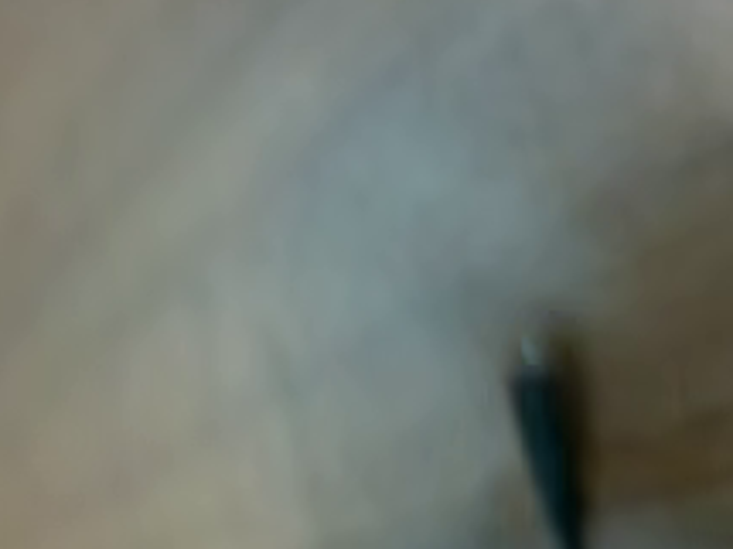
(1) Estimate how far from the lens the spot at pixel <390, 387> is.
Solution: 11.3in
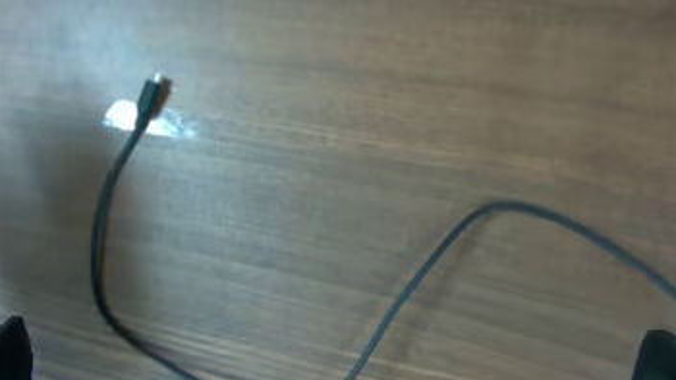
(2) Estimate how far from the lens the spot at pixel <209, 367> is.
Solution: 15.5in
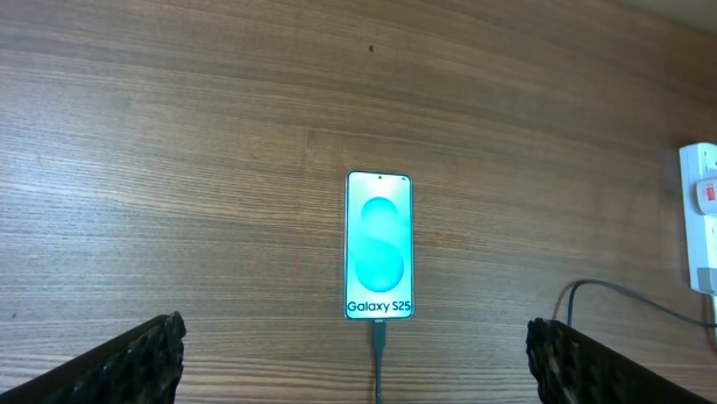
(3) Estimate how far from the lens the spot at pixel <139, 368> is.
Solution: 3.1in
